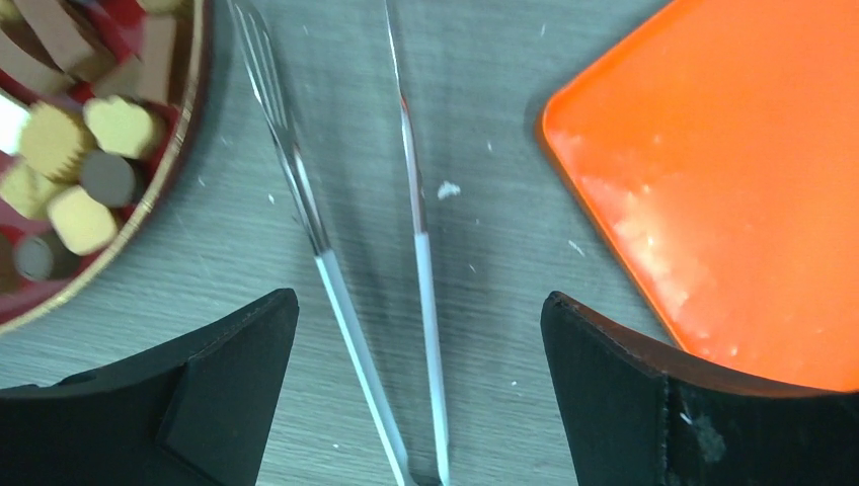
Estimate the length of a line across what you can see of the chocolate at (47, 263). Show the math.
Physical size: about 2.1 cm
Endpoints: (45, 233), (49, 280)
Apparent size = sqrt((49 - 45)^2 + (280 - 233)^2) = 47 px
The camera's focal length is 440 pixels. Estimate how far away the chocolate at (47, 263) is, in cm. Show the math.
Distance from the camera = focal length * physical size / apparent size = 440 * 2.1 / 47 = 19.7 cm
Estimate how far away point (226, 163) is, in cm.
20.6
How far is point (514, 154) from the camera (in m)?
0.200
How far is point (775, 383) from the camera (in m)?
0.077
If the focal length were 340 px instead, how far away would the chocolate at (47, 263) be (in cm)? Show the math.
Distance from the camera = focal length * physical size / apparent size = 340 * 2.1 / 47 = 15.2 cm
